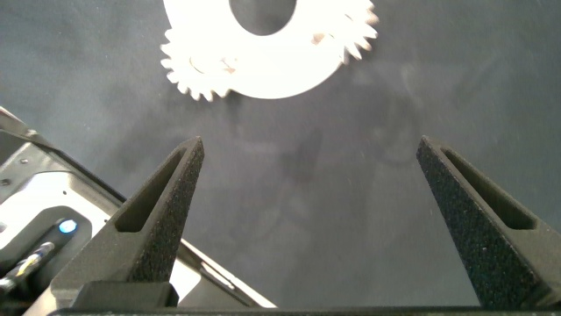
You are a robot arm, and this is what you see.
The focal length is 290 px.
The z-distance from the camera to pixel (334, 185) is 27.0 cm.
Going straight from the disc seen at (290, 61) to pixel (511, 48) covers 15.8 cm.
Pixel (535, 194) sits 25.6 cm from the camera.
